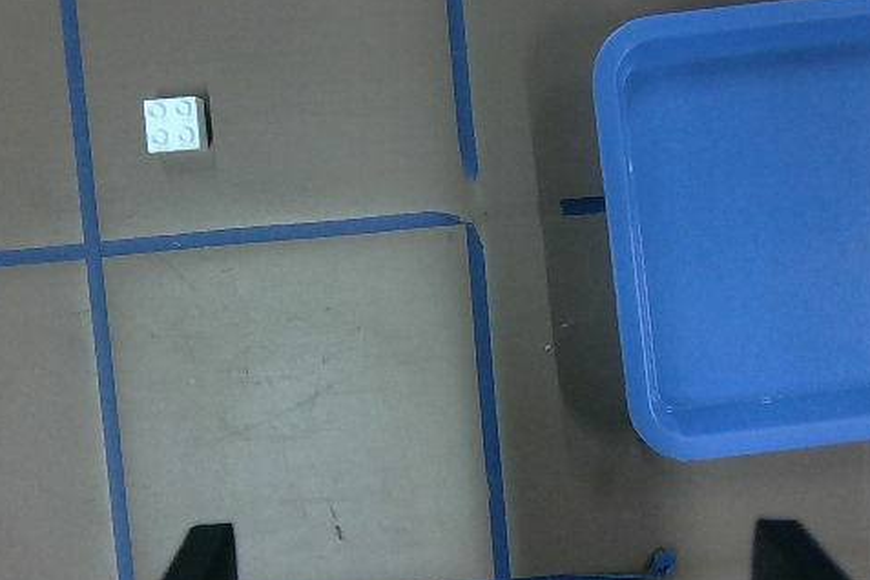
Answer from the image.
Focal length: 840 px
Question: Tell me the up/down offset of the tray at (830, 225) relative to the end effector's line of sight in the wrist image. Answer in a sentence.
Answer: Go 20 millimetres up.

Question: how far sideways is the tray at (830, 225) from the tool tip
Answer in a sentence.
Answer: It's 237 millimetres to the right.

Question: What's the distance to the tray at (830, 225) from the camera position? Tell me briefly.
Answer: 530 millimetres.

